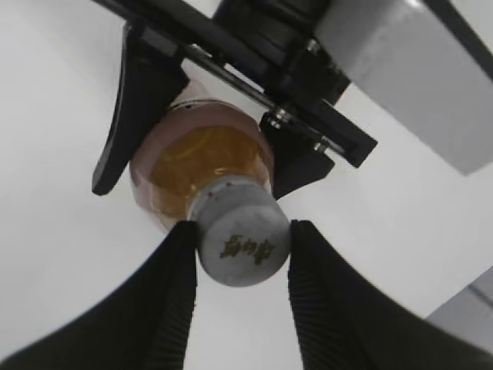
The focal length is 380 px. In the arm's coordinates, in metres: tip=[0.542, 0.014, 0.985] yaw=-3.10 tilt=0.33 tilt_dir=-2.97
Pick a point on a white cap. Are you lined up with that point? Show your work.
White cap: at (243, 240)
Where the gripper would land: (244, 250)
Offset right in the picture ≈ -0.003 m
Offset up in the picture ≈ 0.009 m
Picture right, in the arm's axes = (cos(yaw), sin(yaw)) = (cos(-3.10), sin(-3.10)) = (-0.999, -0.042)
Picture up, in the arm's axes = (-sin(yaw), cos(yaw)) = (0.042, -0.999)
Move = offset right * picture right + offset up * picture up = -0.003 * (-0.999, -0.042) + 0.009 * (0.042, -0.999) = (0.003, -0.009) m
Target = tip + move = (0.542, 0.014) + (0.003, -0.009) = (0.545, 0.005) m
Distance to move = sqrt(0.003^2 + (-0.009)^2) = 0.009 m
Lined up (within 0.02 m)? 0.009 < 0.02, so yes
